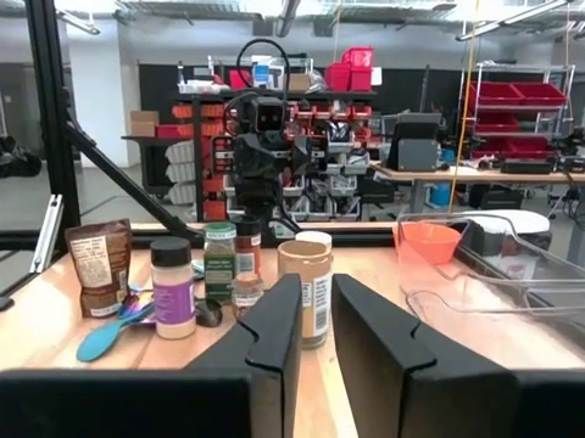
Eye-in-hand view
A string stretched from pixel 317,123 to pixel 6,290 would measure 1.94 m.
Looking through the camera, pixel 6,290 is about 0.54 m away.
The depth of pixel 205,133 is 2.53 m.
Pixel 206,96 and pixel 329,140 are 0.85 m apart.
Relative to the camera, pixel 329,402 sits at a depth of 0.35 m.
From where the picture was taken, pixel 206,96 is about 2.48 m away.
